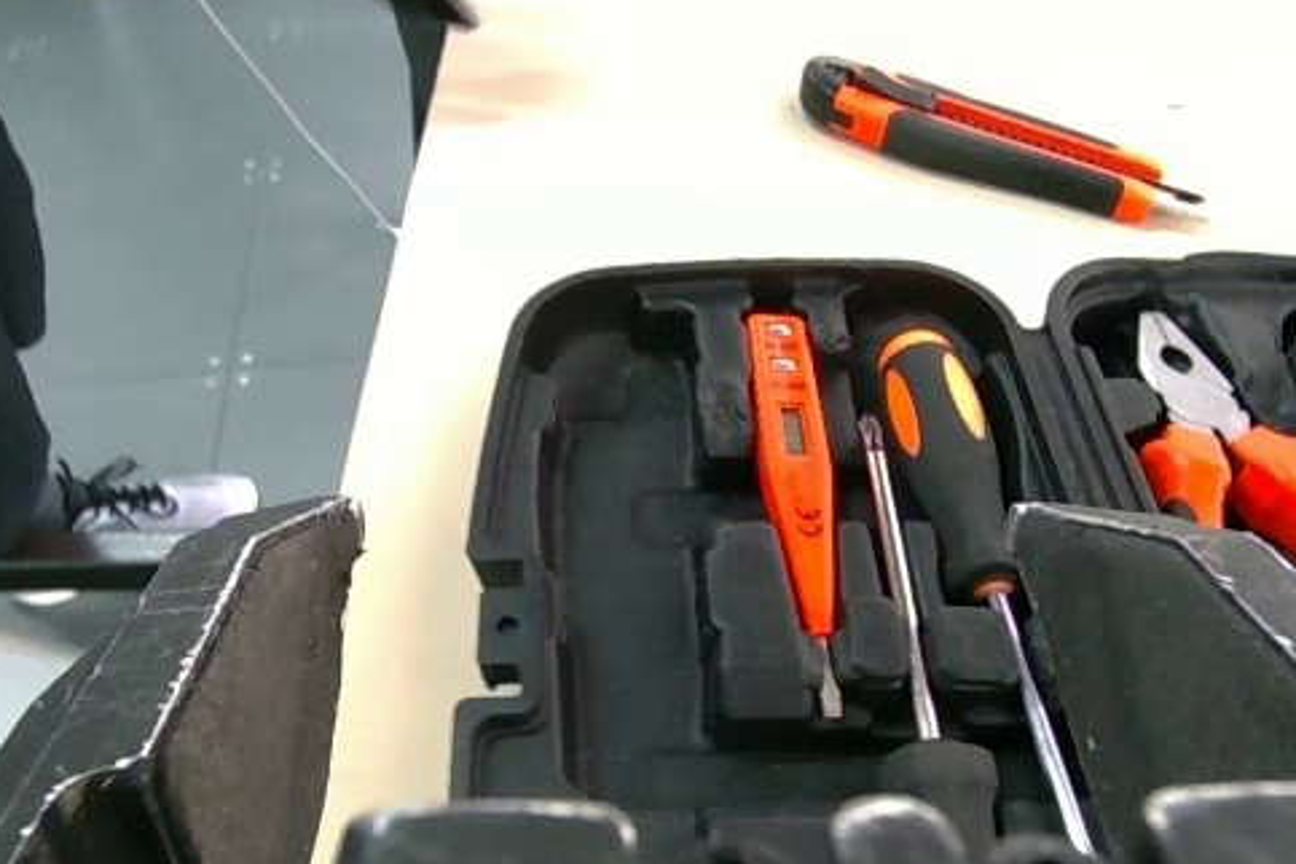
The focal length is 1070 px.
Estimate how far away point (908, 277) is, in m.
0.302
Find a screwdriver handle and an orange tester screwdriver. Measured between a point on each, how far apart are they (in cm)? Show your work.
Screwdriver handle: pixel (927, 393), depth: about 27.5 cm
Orange tester screwdriver: pixel (795, 460), depth: about 26.4 cm
Gap across the image: about 4.0 cm
Depth gap = 27.5 - 26.4 = 1.1 cm
Straight-line distance = sqrt(gap across the image^2 + depth gap^2) = sqrt(4.0^2 + 1.1^2) = 4.1 cm
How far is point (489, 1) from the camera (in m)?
0.470
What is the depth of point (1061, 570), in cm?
9.3
